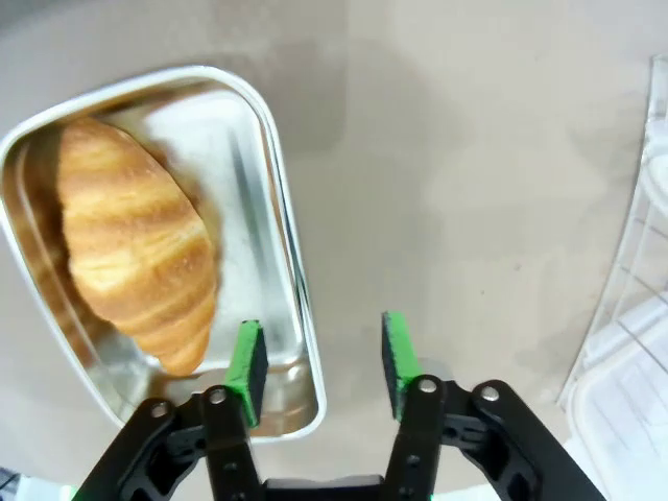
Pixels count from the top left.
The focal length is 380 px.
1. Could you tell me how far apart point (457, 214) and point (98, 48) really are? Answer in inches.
About 8.1 inches
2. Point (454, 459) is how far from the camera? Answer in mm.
About 323 millimetres
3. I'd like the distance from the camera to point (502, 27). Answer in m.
About 0.149 metres
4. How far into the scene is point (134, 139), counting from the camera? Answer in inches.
About 6.3 inches
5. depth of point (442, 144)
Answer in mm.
About 178 millimetres
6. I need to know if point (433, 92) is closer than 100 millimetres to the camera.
Nope
